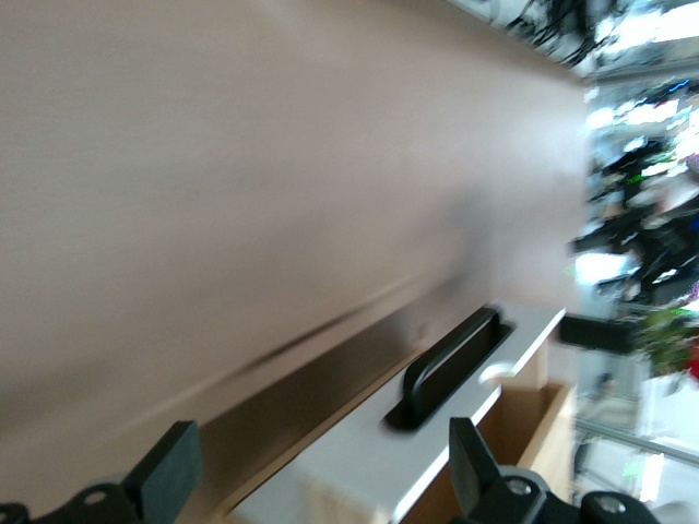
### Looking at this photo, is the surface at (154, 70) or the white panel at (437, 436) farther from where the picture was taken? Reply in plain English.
The white panel at (437, 436) is more distant.

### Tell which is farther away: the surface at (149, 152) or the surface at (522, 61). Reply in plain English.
The surface at (522, 61) lies farther out.

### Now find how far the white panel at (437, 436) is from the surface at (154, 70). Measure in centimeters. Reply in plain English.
About 35.8 cm.

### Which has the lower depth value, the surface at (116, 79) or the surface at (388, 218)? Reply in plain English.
Looks like the surface at (116, 79).

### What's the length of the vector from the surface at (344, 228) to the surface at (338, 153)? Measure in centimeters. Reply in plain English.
approx 8.0 cm

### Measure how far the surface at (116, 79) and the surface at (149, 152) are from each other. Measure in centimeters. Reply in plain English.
The distance is about 4.9 cm.

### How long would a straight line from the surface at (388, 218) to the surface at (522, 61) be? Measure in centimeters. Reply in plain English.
approx 55.8 cm

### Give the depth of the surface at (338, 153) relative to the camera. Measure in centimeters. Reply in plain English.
Approximately 44.5 cm.

